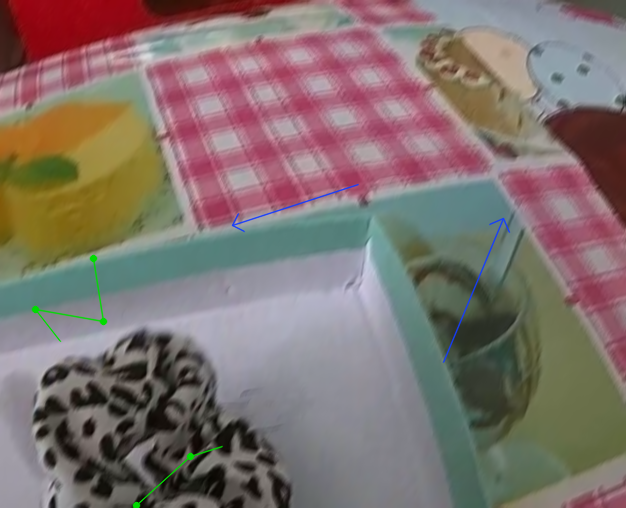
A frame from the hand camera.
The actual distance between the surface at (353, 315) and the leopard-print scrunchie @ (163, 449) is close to 7.7 centimetres.
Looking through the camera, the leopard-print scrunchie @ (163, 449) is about 10.9 centimetres away.
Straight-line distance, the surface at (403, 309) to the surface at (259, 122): 11.8 centimetres.
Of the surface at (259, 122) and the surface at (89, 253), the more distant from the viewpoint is the surface at (259, 122).
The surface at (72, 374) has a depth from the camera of 11.1 centimetres.
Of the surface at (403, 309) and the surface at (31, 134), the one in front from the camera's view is the surface at (403, 309).
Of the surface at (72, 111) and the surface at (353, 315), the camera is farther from the surface at (72, 111).
